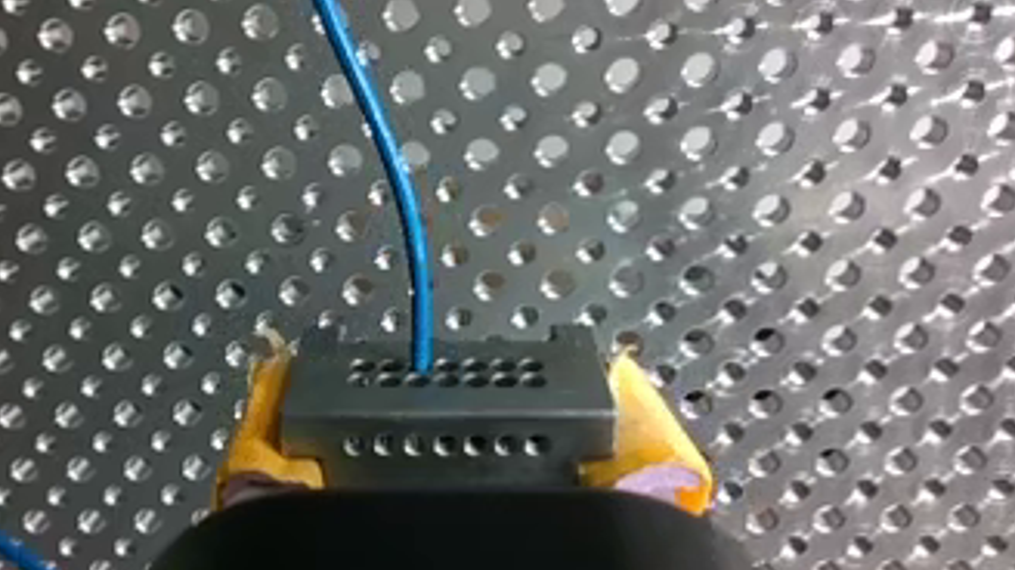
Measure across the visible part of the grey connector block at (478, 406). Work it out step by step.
True size ≈ 4.0 cm
Edge pixels: (282, 409), (610, 405)
Size in the image = √((610 - 282)² + (409 - 405)²) = 328 px
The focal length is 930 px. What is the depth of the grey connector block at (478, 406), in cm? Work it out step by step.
Distance = focal length · true size / size in the image = 930 · 4.0 / 328 = 11.3 cm
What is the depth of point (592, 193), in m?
0.267
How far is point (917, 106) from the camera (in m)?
0.251
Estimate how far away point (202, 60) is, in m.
0.266
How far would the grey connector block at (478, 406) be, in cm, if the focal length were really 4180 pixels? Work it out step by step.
Distance = focal length · true size / size in the image = 4180 · 4.0 / 328 = 51.0 cm
